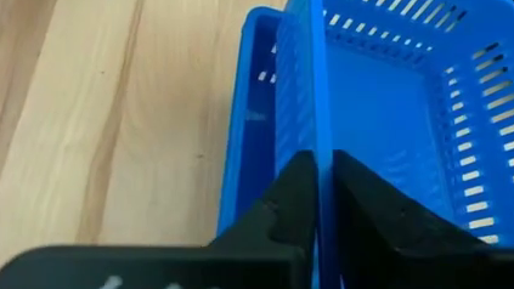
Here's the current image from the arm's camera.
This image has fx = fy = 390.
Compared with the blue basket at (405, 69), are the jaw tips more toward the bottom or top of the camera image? The jaw tips are closer to the bottom edge than the blue basket at (405, 69).
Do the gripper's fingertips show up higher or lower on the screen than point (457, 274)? The gripper's fingertips are higher in the camera image.
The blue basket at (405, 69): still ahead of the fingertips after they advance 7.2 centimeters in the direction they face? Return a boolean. true
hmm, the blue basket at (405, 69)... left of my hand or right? Right, no doubt.
